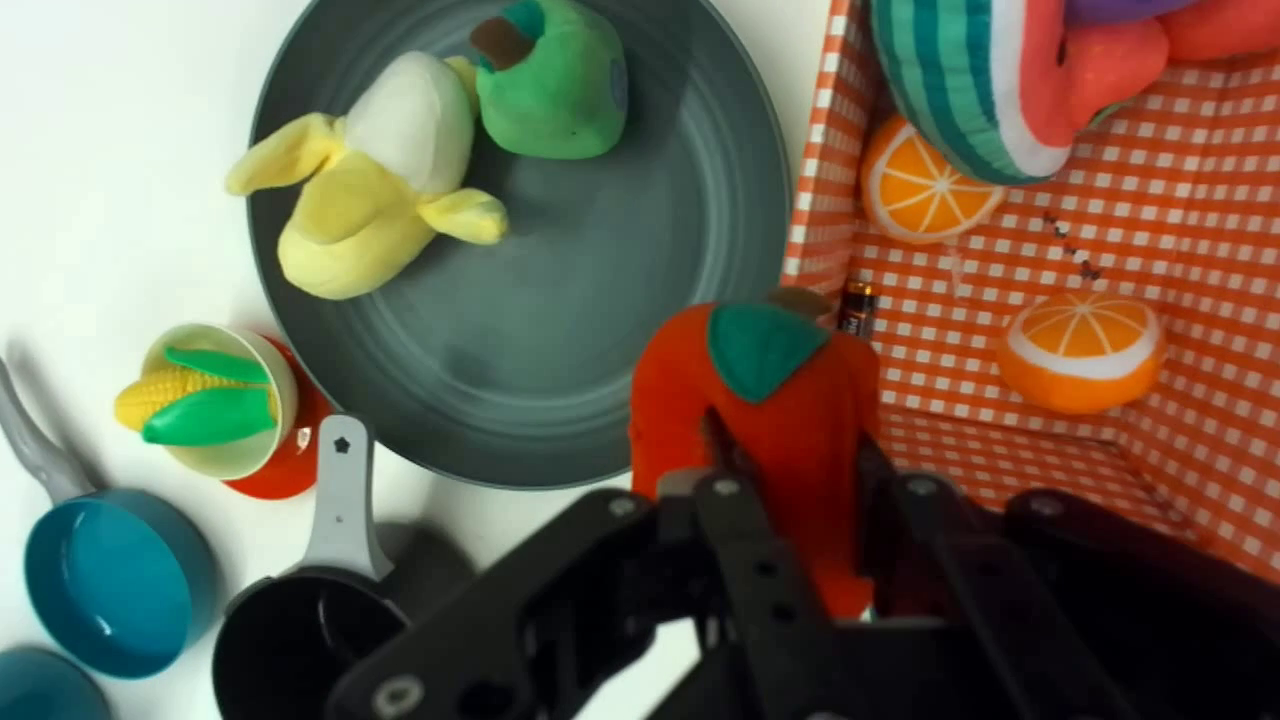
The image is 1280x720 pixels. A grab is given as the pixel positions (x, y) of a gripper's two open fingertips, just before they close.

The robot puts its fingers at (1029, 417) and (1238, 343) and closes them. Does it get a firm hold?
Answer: No

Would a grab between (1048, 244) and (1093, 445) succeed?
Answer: Yes

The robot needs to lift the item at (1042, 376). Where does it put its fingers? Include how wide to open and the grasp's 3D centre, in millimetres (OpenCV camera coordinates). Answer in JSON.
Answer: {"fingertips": [[973, 382], [1178, 309]], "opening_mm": 79, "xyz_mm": [174, -6, 299]}

